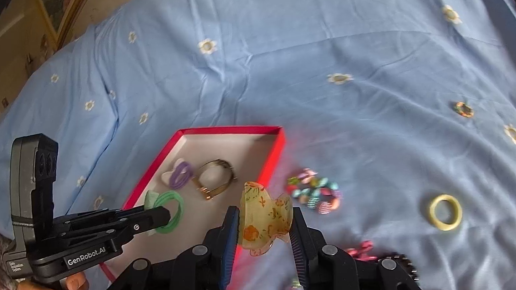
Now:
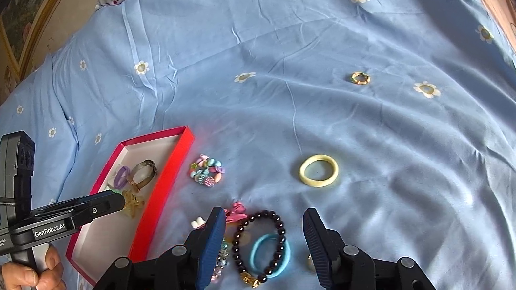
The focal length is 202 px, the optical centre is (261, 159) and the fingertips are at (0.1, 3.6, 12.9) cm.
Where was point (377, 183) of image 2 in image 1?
[485, 230]
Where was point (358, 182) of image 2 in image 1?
[473, 228]
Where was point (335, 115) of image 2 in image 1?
[452, 149]
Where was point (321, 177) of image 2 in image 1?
[447, 219]
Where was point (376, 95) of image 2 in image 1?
[480, 133]
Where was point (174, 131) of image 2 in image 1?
[260, 129]
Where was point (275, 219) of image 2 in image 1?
[407, 264]
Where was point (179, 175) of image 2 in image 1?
[271, 188]
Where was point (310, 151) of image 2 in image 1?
[436, 188]
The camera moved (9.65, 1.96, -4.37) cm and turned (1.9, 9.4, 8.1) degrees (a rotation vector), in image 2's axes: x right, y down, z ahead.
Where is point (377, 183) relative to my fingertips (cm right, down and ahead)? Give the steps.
Match in image 1: (485, 230)
Lens distortion: too large to triangulate
Estimated depth ~ 16.0 cm
Right of the camera ~ 10.4 cm
Down from the camera ~ 2.1 cm
From the fingertips = (right, down, depth) - fingertips = (10.4, 2.1, 16.0) - (0.1, 3.6, 12.9) = (10.3, -1.5, 3.1) cm
Would closing now pinch that exact spot? no
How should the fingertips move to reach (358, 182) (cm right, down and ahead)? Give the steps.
Match in image 1: (473, 228)
Lens distortion: too large to triangulate
Estimated depth ~ 16.8 cm
Right of the camera ~ 8.8 cm
Down from the camera ~ 2.1 cm
From the fingertips = (right, down, depth) - fingertips = (8.8, 2.1, 16.8) - (0.1, 3.6, 12.9) = (8.7, -1.5, 3.9) cm
Would closing now pinch that exact spot? no
